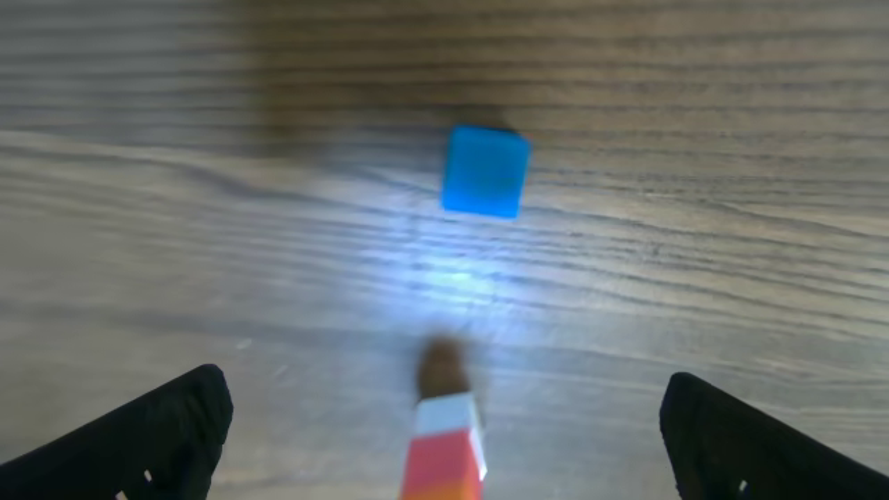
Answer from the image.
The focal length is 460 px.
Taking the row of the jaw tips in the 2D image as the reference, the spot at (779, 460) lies below it.
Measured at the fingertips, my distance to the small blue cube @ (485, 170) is 7.6 cm.
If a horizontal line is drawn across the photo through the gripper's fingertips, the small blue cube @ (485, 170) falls above it.
